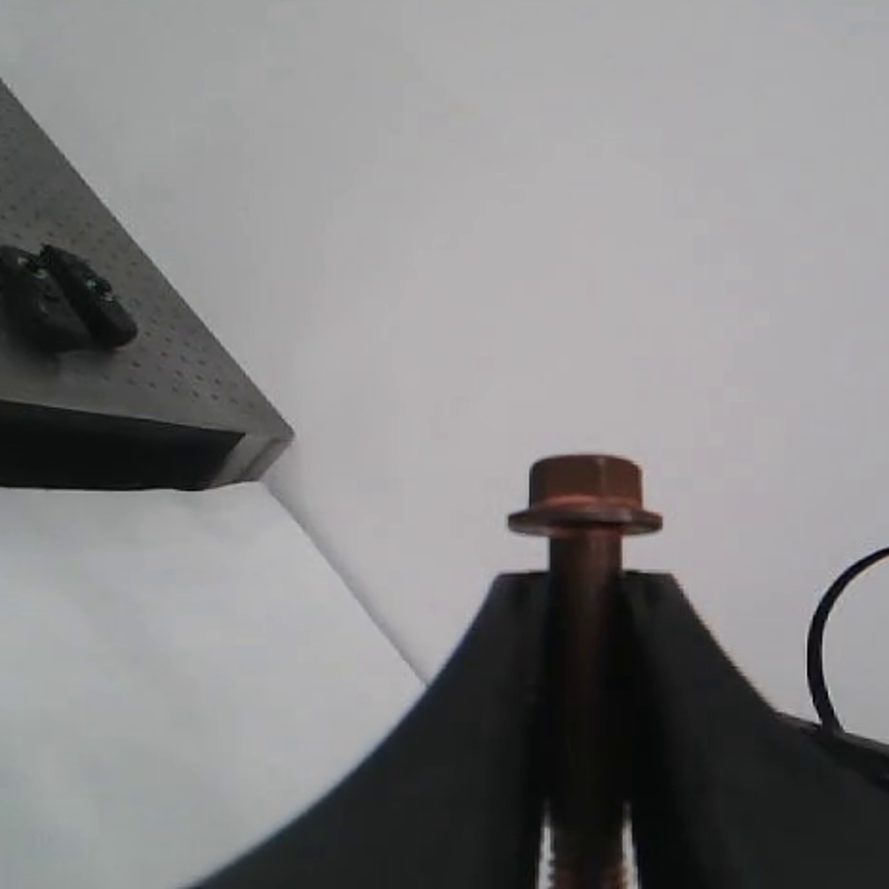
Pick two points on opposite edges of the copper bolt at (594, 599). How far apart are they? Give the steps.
Real span ≈ 4.2 cm
Edge pixels: (577, 456), (623, 824)
Span in pixels = √((623 − 577)² + (824 − 456)²) = 371 px
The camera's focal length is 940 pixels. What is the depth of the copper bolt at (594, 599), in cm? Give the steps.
Distance from the camera = focal length × real span / span in pixels = 940 × 4.2 / 371 = 10.6 cm
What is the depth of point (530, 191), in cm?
76.7
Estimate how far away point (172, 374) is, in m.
0.762
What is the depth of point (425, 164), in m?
0.803
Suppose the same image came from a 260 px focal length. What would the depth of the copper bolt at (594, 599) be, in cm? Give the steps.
Distance from the camera = focal length × real span / span in pixels = 260 × 4.2 / 371 = 2.9 cm
